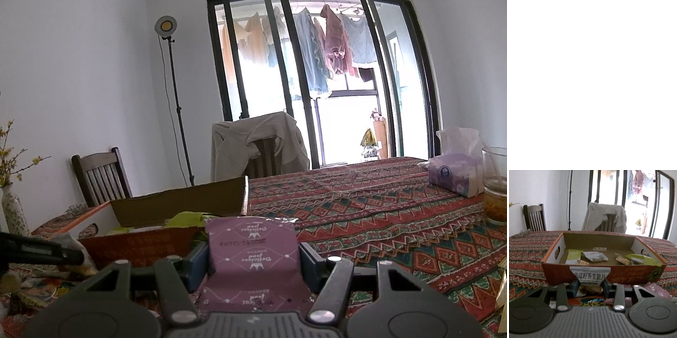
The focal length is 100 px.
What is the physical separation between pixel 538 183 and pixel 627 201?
219.0 cm

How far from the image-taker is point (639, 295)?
7.1cm

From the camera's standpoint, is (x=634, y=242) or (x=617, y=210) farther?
(x=617, y=210)

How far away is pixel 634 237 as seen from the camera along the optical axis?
1.362ft

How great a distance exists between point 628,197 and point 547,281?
2.71m

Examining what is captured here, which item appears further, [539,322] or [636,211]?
[636,211]

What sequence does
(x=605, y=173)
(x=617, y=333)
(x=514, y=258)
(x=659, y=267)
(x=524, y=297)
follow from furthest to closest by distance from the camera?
(x=605, y=173), (x=514, y=258), (x=659, y=267), (x=524, y=297), (x=617, y=333)

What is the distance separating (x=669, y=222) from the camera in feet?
6.62

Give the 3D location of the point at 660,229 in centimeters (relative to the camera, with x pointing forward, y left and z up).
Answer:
(227.4, -200.3, 72.3)

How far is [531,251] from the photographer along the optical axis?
36.4 centimetres

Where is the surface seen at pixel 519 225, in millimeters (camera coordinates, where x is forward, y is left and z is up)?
(621, 627, 244)

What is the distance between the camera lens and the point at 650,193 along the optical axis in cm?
225.6

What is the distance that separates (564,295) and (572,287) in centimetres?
2.7

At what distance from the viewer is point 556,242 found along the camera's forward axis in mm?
291

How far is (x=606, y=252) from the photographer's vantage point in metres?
0.41

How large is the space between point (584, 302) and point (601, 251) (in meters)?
0.28

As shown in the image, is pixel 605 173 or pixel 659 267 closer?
pixel 659 267

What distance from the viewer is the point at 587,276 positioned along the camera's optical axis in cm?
12.1

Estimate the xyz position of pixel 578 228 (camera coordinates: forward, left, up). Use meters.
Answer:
(1.917, 0.298, 0.522)

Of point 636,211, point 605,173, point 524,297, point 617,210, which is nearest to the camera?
point 524,297

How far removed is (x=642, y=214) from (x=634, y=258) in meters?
4.02

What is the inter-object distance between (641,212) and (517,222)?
404.4cm

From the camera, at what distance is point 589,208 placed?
1122mm
